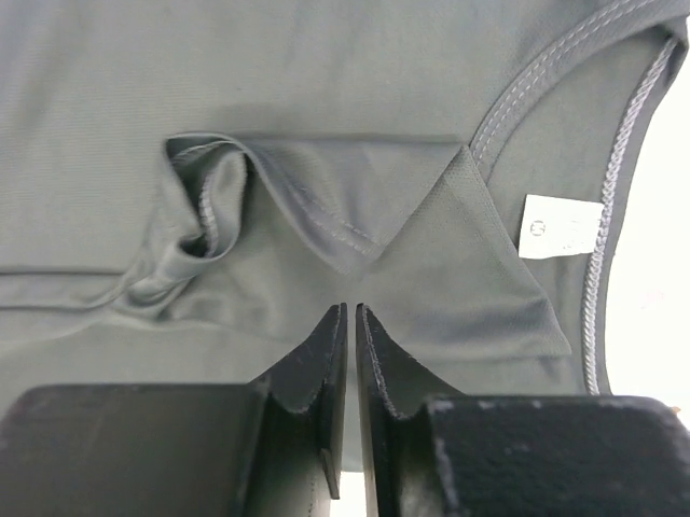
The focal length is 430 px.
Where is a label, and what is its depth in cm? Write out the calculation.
Position in the image: (559, 226)
Edges: (522, 225), (597, 234)
Span in the image = √((597 - 522)² + (234 - 225)²) = 76 px
Physical span ≈ 3.1 cm
Depth = focal length · physical span / span in the image = 430 · 3.1 / 76 = 17.5 cm
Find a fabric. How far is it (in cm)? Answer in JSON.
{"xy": [226, 169], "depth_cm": 17.0}
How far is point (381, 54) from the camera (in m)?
0.159
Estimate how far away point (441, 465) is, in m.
0.034
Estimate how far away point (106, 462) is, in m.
0.030
